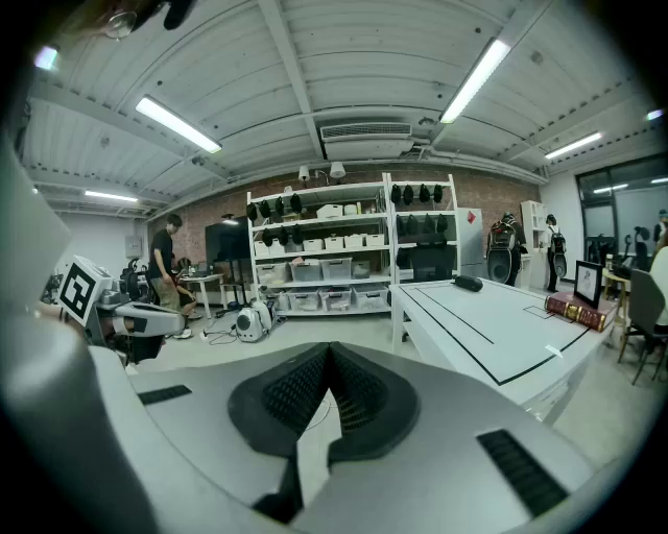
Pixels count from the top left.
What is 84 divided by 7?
It is 12.
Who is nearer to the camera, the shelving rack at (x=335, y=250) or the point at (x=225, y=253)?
The shelving rack at (x=335, y=250).
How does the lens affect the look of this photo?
It gives a wide, fisheye-like view with curved lines and dark corners.
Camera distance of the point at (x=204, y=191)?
2.87 m.
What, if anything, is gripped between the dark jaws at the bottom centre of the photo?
The jaws don't appear to be gripping any object.
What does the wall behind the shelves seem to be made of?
The wall seems to be made of brick.
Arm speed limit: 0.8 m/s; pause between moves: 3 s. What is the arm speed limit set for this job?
The arm speed limit is 0.8 m/s.
